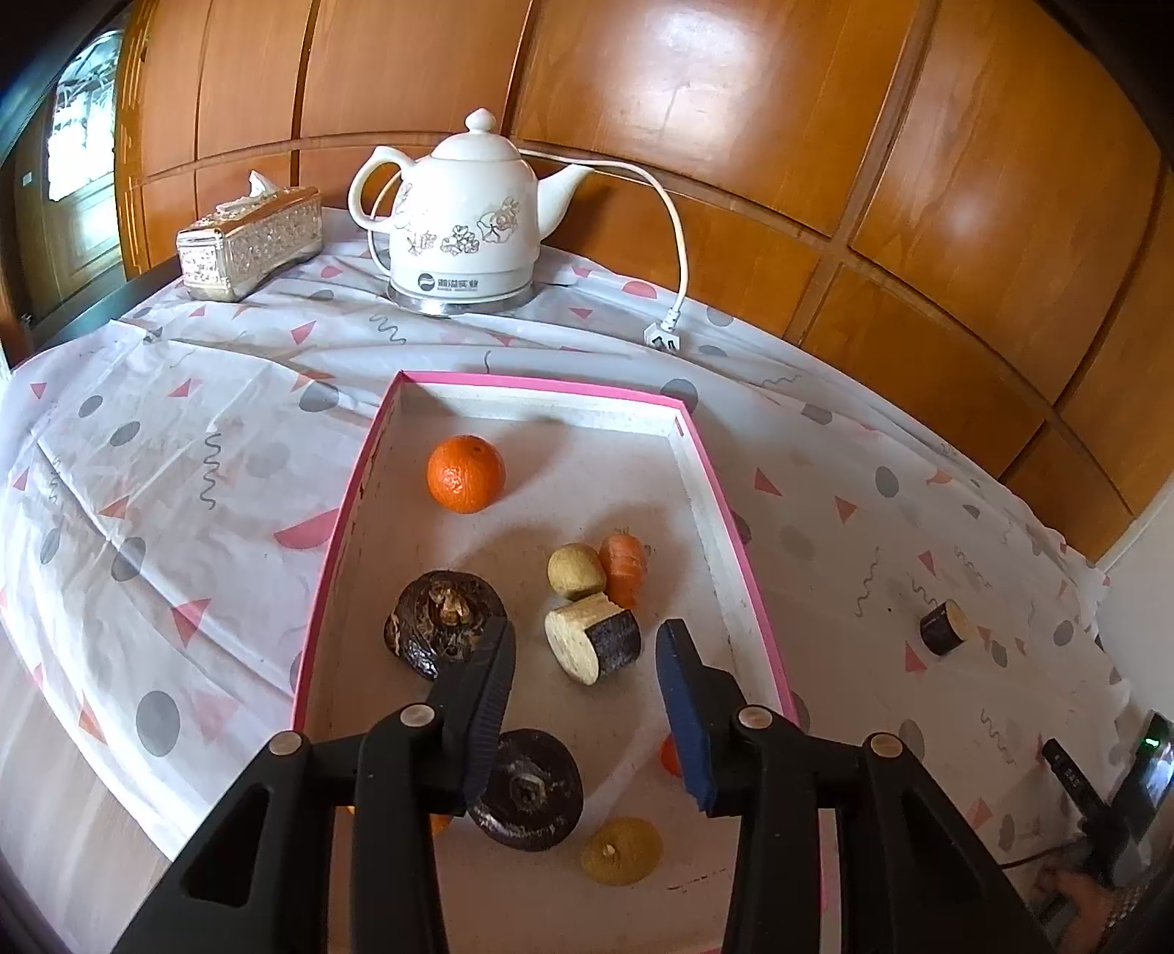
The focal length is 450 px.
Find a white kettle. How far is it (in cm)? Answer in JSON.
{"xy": [470, 216], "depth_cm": 31.0}
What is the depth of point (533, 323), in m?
0.351
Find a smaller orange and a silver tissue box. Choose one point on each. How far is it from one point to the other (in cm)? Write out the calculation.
Smaller orange: pixel (467, 472), depth: about 20.5 cm
Silver tissue box: pixel (266, 230), depth: about 33.7 cm
Difference in the image plane: about 42.3 cm
Depth difference = 33.7 - 20.5 = 13.2 cm
Straight-line distance = sqrt(difference in the image plane^2 + depth difference^2) = sqrt(42.3^2 + 13.2^2) = 44.3 cm
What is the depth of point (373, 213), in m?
0.378
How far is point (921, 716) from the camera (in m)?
0.205
